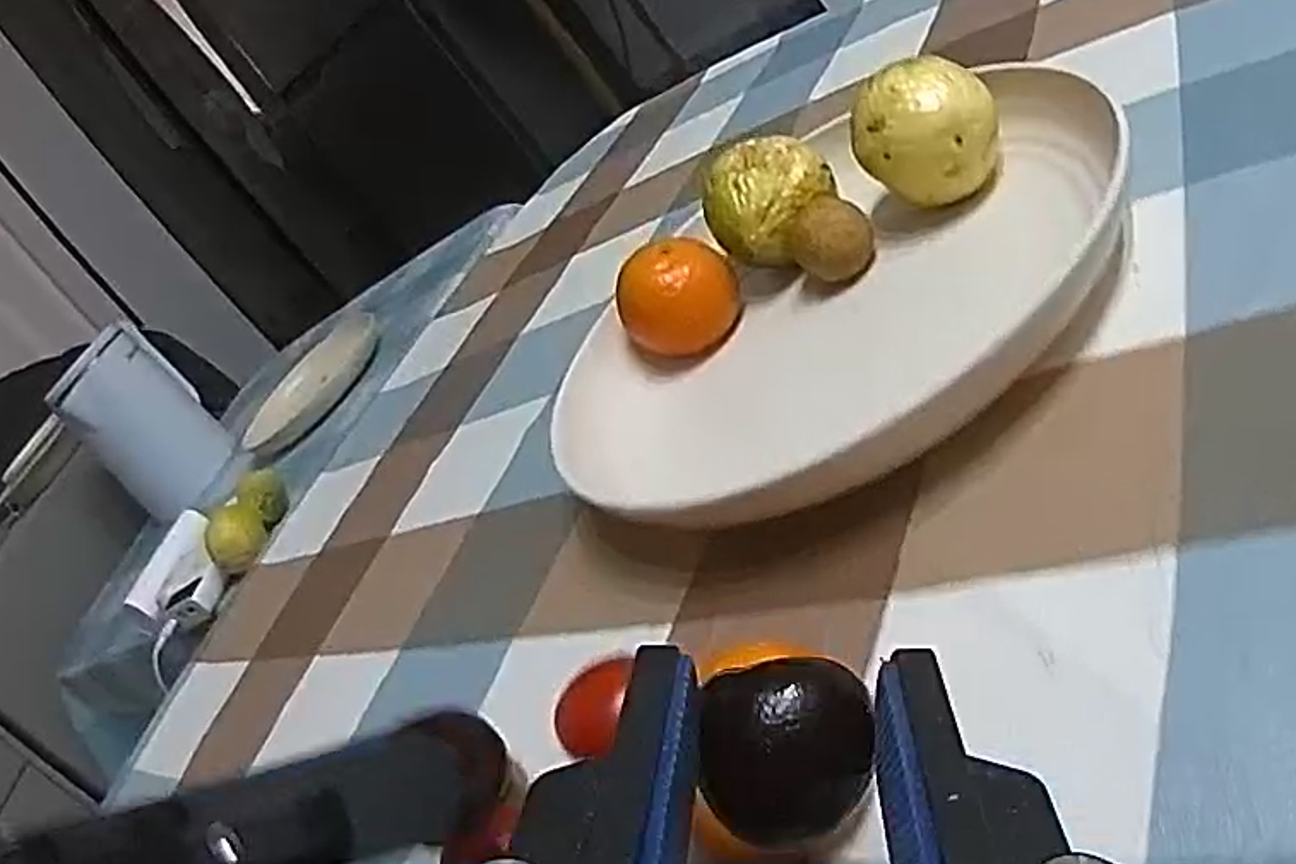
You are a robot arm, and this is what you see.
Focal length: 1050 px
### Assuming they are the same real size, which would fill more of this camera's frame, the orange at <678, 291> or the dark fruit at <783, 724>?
The dark fruit

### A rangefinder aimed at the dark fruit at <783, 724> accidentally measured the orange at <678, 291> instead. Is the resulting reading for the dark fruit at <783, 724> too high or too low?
Too high

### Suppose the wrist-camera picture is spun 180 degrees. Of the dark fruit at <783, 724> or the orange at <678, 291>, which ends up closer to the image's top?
The dark fruit

